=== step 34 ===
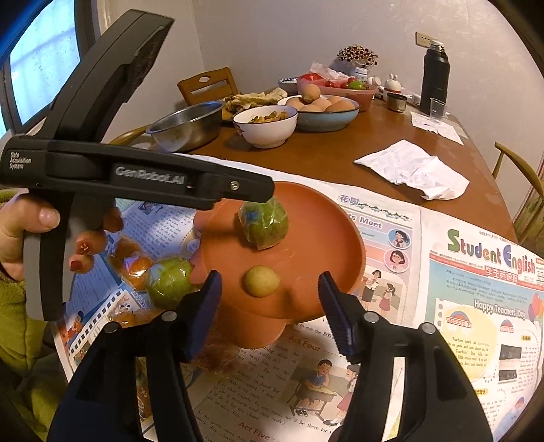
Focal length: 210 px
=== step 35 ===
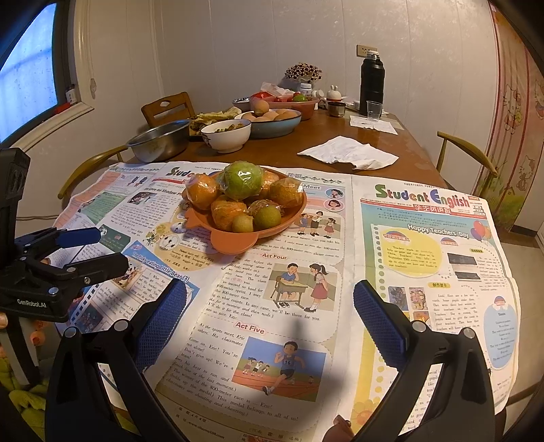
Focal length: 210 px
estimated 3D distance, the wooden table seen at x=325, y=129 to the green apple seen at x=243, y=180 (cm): 44.3
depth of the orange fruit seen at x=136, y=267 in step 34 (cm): 15.9
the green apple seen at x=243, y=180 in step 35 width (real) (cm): 4.6
